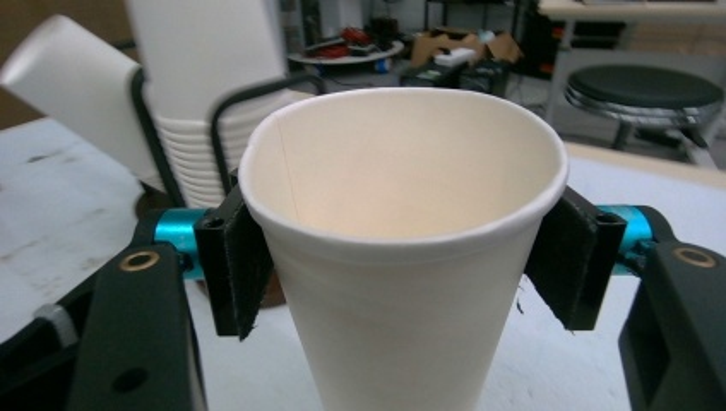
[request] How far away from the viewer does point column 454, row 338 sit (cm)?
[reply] 7.6 centimeters
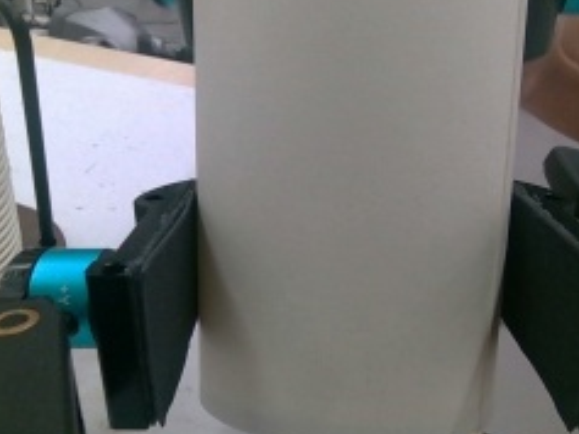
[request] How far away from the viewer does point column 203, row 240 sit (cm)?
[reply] 9.6 centimeters
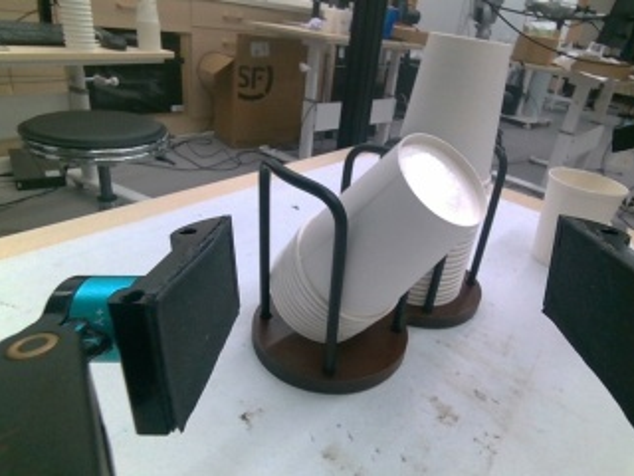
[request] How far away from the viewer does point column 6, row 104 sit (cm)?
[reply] 158.9 centimeters
